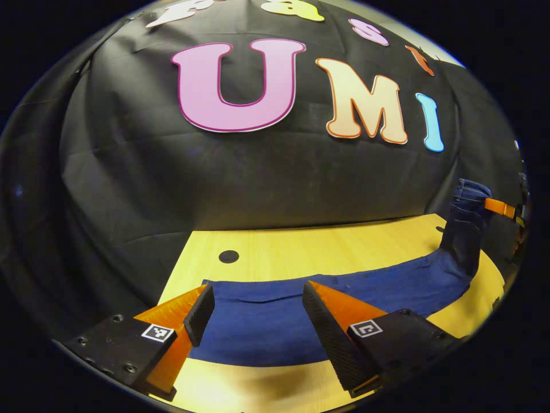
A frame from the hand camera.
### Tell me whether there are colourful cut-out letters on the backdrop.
Yes, there are colourful cut-out letters on the backdrop.

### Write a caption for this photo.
A two-fingered gripper reaches toward dark blue fabric in front of a decorated black backdrop.

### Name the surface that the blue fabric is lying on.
A light wooden tabletop.

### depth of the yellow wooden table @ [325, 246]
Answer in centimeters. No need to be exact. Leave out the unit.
50

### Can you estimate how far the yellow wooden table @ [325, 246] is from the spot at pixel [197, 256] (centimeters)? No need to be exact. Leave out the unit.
36

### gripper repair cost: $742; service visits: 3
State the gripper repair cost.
$742

